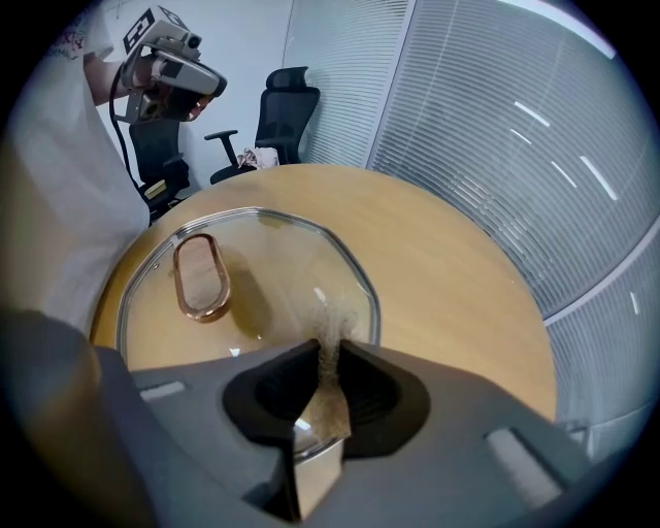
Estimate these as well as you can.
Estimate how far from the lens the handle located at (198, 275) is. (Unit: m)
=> 0.084m
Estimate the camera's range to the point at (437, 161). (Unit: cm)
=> 48.1cm
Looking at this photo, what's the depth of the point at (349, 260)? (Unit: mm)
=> 203mm
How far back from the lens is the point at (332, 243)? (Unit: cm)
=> 22.1cm
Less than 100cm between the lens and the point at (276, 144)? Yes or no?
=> Yes
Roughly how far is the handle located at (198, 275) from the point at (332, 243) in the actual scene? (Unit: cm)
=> 16.7cm
